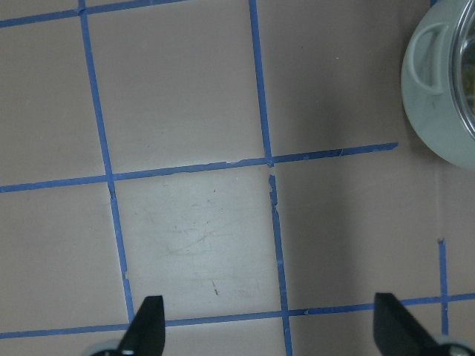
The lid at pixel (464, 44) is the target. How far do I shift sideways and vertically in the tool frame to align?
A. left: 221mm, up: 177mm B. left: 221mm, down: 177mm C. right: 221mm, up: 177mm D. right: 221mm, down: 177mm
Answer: C. right: 221mm, up: 177mm
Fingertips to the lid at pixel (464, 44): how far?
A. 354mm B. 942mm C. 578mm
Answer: A. 354mm
